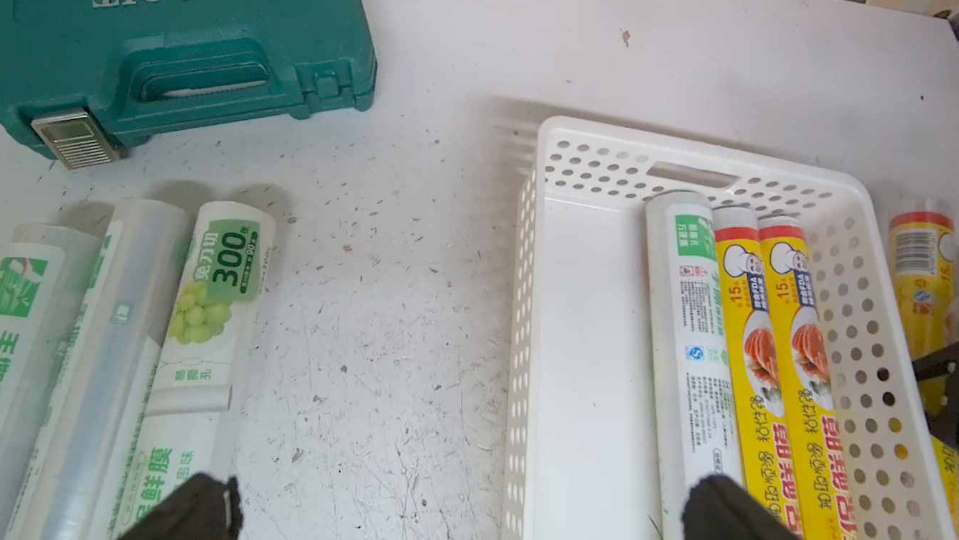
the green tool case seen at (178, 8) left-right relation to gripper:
left
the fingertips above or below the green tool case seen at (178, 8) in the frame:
below
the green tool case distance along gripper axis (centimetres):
30.2
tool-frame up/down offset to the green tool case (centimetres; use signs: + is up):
6.4
